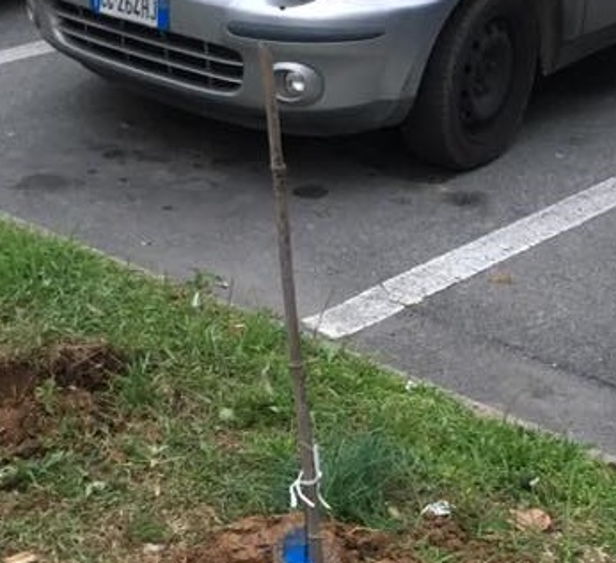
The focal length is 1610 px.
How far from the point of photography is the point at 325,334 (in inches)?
174

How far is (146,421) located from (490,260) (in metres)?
1.52

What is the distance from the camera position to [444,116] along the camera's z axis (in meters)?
5.42

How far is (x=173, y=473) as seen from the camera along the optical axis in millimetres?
3605

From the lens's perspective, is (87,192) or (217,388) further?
(87,192)

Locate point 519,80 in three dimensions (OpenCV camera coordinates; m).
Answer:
(0.75, -0.71, 5.72)

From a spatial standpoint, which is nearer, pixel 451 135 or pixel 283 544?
pixel 283 544

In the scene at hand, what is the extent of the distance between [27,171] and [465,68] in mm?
1579

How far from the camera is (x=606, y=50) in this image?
6997mm

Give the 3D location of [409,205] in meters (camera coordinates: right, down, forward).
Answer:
(0.34, -0.25, 5.36)

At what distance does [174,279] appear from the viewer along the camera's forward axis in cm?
477

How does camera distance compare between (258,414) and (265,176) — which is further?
(265,176)

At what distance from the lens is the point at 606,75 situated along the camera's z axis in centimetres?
670

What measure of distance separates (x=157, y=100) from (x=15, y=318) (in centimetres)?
173

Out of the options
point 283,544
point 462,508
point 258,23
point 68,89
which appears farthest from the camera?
point 68,89

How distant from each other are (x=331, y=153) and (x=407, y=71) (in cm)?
68

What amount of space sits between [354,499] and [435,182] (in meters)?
2.34

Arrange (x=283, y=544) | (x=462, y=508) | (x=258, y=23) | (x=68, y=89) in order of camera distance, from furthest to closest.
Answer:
(x=68, y=89), (x=258, y=23), (x=462, y=508), (x=283, y=544)

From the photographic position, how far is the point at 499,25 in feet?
18.2

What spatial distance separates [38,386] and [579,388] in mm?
1390

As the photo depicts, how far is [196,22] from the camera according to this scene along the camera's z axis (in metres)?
5.22

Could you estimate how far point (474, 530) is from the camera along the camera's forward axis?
3370 mm

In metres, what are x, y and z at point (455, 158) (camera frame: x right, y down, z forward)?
(0.51, -0.42, 5.54)
